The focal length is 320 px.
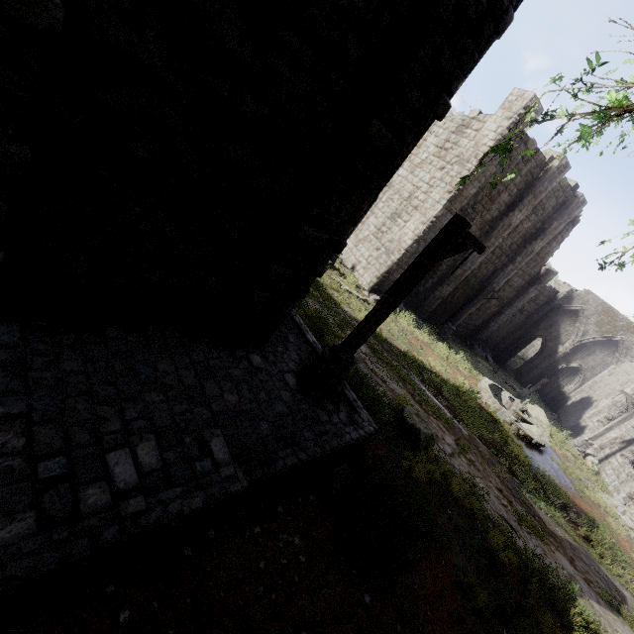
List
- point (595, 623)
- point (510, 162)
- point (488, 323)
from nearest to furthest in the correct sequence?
point (595, 623) < point (510, 162) < point (488, 323)

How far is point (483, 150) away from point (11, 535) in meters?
20.2

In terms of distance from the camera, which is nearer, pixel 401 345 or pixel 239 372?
pixel 239 372

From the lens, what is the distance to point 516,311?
2823 centimetres

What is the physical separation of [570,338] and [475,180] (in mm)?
21609

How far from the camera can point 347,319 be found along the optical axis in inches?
550

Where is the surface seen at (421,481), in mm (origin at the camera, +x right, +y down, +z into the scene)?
(2795, 4410, 8477)

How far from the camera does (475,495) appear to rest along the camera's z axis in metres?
9.33

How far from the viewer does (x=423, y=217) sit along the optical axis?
58.9 ft

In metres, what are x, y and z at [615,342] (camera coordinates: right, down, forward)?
(26.38, 2.23, 28.00)

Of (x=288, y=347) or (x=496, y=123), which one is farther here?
(x=496, y=123)

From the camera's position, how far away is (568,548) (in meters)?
10.0

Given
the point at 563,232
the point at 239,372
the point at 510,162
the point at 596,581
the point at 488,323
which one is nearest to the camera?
the point at 239,372

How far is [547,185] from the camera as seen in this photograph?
1866 cm

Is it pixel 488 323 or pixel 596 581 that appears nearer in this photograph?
pixel 596 581

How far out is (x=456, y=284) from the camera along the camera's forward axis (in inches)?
869

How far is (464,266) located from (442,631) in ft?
63.6

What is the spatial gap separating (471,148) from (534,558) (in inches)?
688

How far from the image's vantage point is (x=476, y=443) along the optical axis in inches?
473

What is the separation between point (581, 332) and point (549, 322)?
8.17ft

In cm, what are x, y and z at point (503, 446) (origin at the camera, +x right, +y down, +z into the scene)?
(794, 550, 1348)

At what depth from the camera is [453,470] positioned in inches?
381

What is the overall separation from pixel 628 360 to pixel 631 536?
65.5ft
